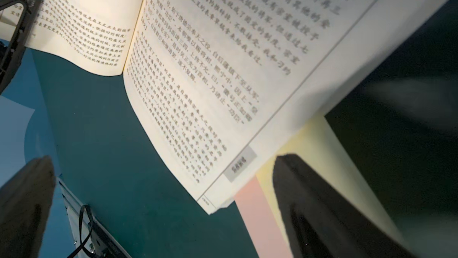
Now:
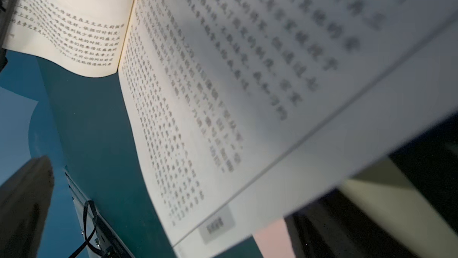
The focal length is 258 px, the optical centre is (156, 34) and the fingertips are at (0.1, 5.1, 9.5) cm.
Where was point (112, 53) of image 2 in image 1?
[118, 55]
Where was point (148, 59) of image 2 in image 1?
[157, 57]
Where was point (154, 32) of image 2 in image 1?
[163, 34]
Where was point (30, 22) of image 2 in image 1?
[49, 24]
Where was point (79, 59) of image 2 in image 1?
[89, 57]
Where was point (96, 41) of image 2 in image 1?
[105, 41]
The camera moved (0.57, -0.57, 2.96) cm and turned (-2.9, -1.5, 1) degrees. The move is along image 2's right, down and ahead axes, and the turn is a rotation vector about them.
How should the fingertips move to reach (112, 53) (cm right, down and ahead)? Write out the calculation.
Match in image 1: (118, 55)
Lens distortion: small
With the camera's turn undone = (118, 55) rotated by (2.9, 1.5, -1) degrees = (125, 42)
Disparity in x = 125 - 112 = 13 px
Pixels from centre = 125 - 156 = -31 px
Depth = (focal length × move right - pixels from centre × move ahead) / disparity = (258 × 0.57 - (-31) × 2.96) / 13 = (147.06 - (-91.76)) / 13 = 238.82 / 13 = 18.4 cm
Right of the camera = (x - centre x) × depth / focal length = (112 - 156) × 18.4 / 258 = -3.1 cm
Down from the camera = (y - centre y) × depth / focal length = (53 - 34) × 18.4 / 258 = 1.4 cm
From the fingertips = (right, down, depth) - fingertips = (-3.1, 1.4, 18.4) - (0.1, 5.1, 9.5) = (-3.2, -3.7, 8.9) cm
Between the fingers? no
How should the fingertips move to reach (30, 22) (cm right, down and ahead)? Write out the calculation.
Match in image 1: (49, 24)
Lens distortion: small
With the camera's turn undone = (49, 24) rotated by (2.9, 1.5, -1) degrees = (56, 13)
Disparity in x = 56 - 30 = 26 px
Pixels from centre = 56 - 156 = -100 px
Depth = (focal length × move right - pixels from centre × move ahead) / disparity = (258 × 0.57 - (-100) × 2.96) / 26 = (147.06 - (-296)) / 26 = 443.06 / 26 = 17.0 cm
Right of the camera = (x - centre x) × depth / focal length = (30 - 156) × 17.0 / 258 = -8.3 cm
Down from the camera = (y - centre y) × depth / focal length = (22 - 34) × 17.0 / 258 = -0.8 cm
From the fingertips = (right, down, depth) - fingertips = (-8.3, -0.8, 17.0) - (0.1, 5.1, 9.5) = (-8.4, -5.9, 7.5) cm
Between the fingers? no
